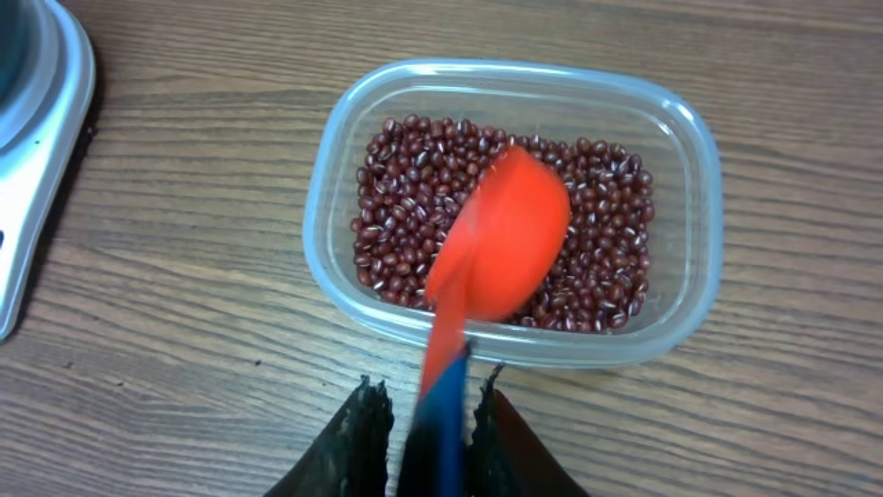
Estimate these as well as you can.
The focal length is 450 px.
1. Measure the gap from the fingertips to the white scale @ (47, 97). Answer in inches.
About 12.0 in
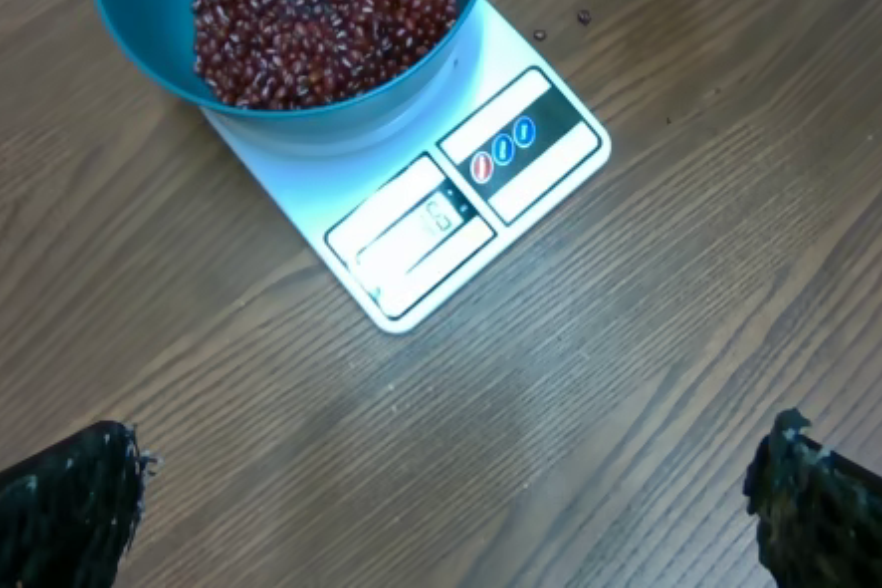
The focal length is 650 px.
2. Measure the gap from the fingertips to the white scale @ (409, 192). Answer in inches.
About 9.4 in
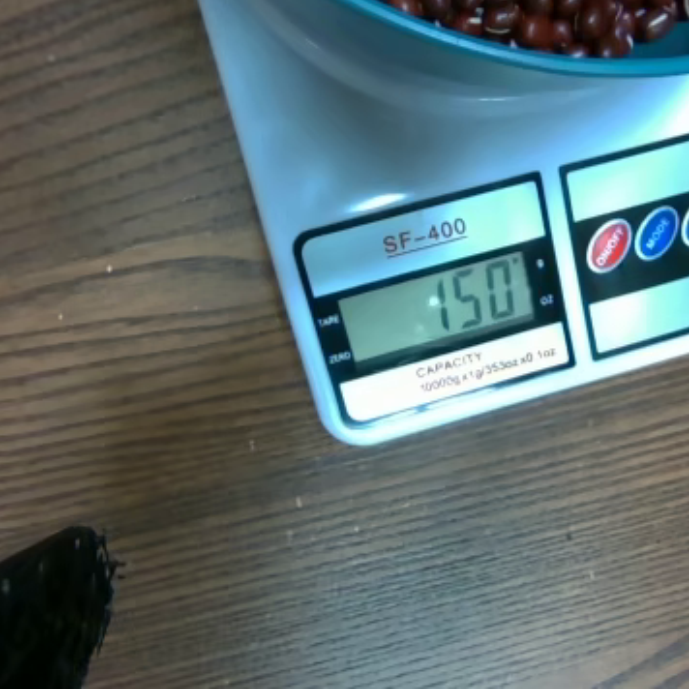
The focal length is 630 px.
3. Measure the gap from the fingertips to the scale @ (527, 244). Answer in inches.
About 4.1 in
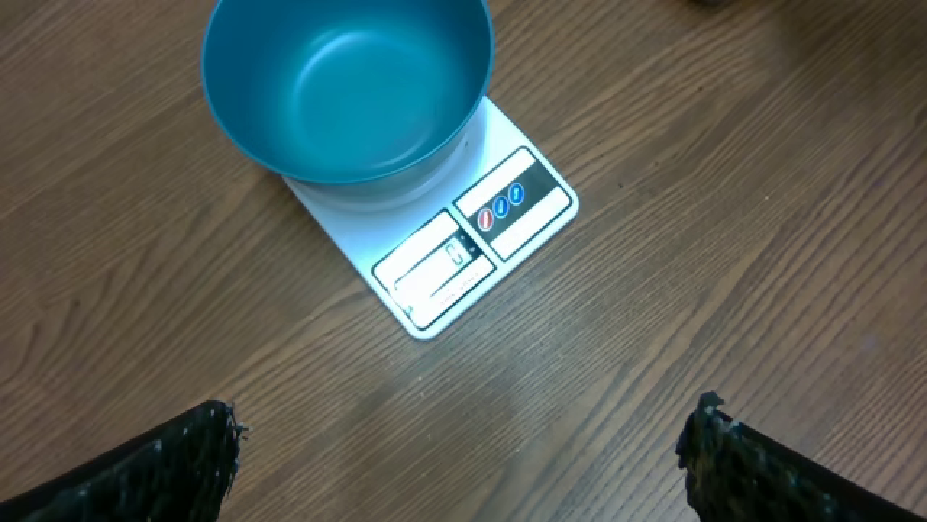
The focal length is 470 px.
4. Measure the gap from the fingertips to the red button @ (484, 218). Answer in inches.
About 9.7 in
